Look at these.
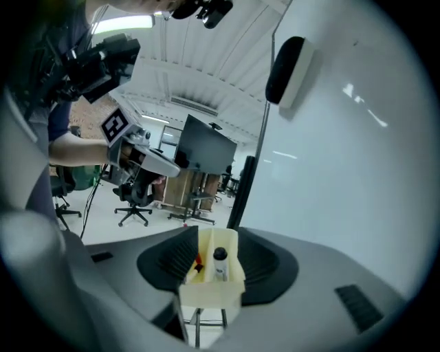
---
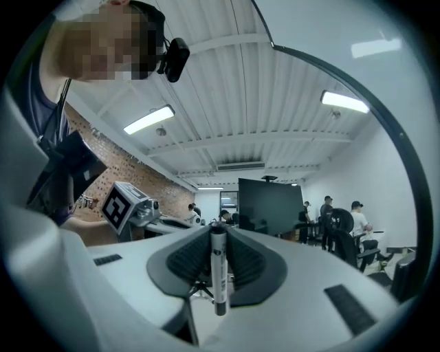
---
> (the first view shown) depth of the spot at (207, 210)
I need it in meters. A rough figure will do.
Approximately 2.2 m
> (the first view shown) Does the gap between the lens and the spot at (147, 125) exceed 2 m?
Yep
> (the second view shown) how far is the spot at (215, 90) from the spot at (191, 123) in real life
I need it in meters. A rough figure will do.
Approximately 0.9 m
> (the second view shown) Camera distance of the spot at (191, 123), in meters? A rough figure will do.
Approximately 2.0 m
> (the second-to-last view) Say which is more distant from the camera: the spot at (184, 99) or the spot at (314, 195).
The spot at (184, 99)
